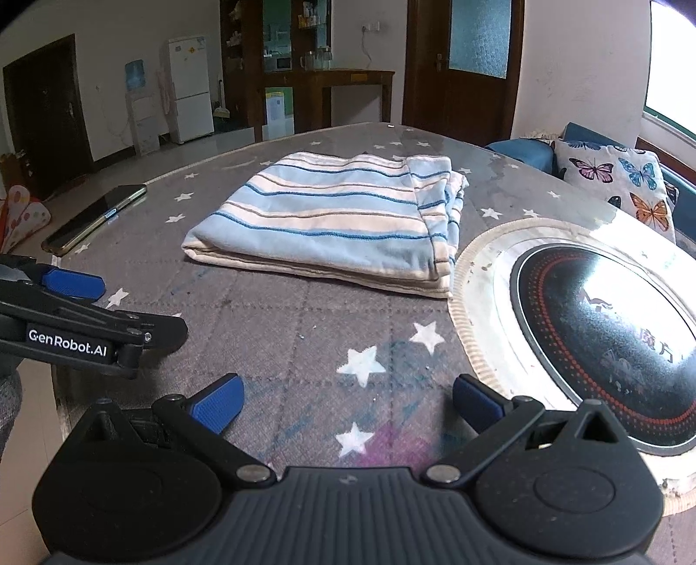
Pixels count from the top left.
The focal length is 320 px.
I'm trying to figure out if pixel (x=273, y=118) or pixel (x=406, y=367) is closer to the camera. Which?
A: pixel (x=273, y=118)
B: pixel (x=406, y=367)
B
Please compute the straight-line distance between pixel (x=227, y=181) and pixel (x=80, y=287).
A: 6 centimetres
B: 24 centimetres
C: 12 centimetres
B
What's the camera depth reading for pixel (x=538, y=123)?
A: 145 centimetres
B: 80 centimetres
C: 261 centimetres
A
What distance separates pixel (x=406, y=367) from pixel (x=273, y=118)?
A: 2078 centimetres
B: 979 centimetres
C: 461 centimetres
C
I want the one farther from the camera, pixel (x=155, y=225) or pixel (x=227, y=181).
A: pixel (x=155, y=225)
B: pixel (x=227, y=181)
B
i need the depth for pixel (x=80, y=287)
A: 31 centimetres
B: 18 centimetres
B
Looking at this photo, what's the depth of pixel (x=422, y=62)?
A: 110 centimetres
B: 182 centimetres
C: 67 centimetres
D: 40 centimetres
B
Length of the straight line joining pixel (x=422, y=62) and pixel (x=155, y=225)?
A: 238 centimetres
B: 335 centimetres
C: 662 centimetres
D: 471 centimetres
A
